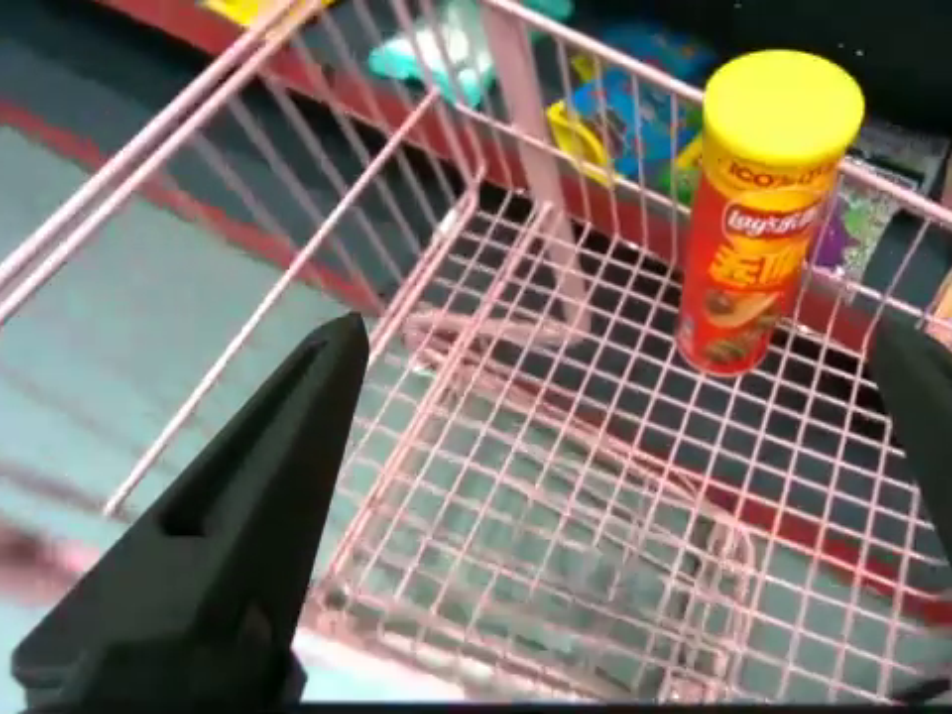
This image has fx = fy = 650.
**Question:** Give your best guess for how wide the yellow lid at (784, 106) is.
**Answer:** 7 cm.

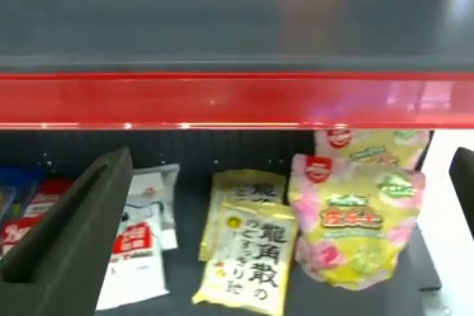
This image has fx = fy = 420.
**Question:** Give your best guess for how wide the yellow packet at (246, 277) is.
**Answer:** 12 cm.

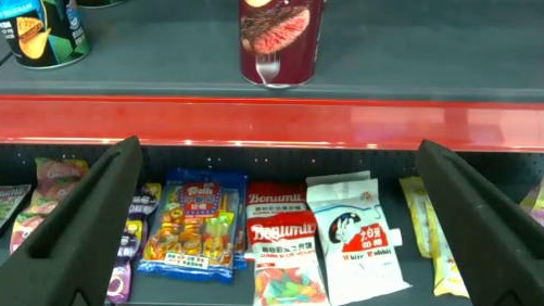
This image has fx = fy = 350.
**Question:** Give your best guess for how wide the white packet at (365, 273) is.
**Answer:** 12 cm.

